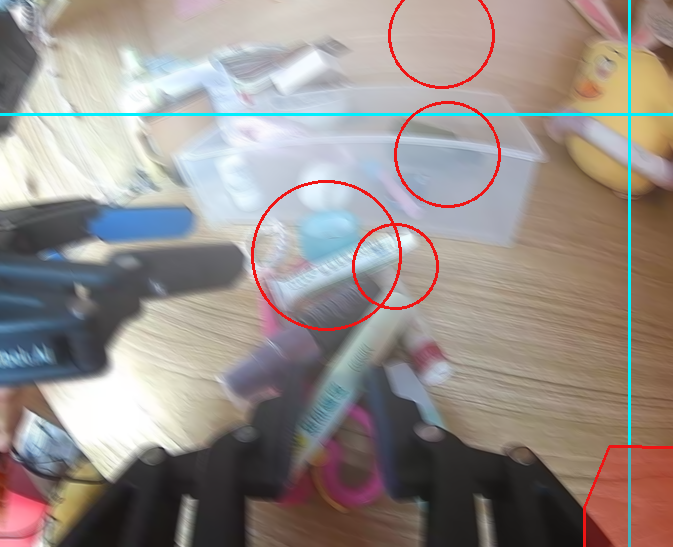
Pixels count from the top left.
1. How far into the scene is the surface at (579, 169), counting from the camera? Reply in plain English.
Estimated at 259 mm.
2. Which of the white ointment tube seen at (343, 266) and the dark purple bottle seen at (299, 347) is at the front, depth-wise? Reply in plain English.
The closer one is the dark purple bottle.
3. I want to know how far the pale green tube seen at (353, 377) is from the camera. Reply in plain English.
116 mm or so.
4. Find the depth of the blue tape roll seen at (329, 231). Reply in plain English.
Around 192 mm.
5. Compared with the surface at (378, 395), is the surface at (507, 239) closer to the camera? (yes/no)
No
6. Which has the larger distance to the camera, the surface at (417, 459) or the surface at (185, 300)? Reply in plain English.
The surface at (185, 300) is further away.
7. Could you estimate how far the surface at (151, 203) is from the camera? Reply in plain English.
That's 345 mm.
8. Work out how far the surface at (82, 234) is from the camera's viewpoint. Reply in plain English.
It's 113 mm away.
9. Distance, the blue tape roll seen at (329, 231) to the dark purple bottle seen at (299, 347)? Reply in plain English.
I'd say 87 mm.
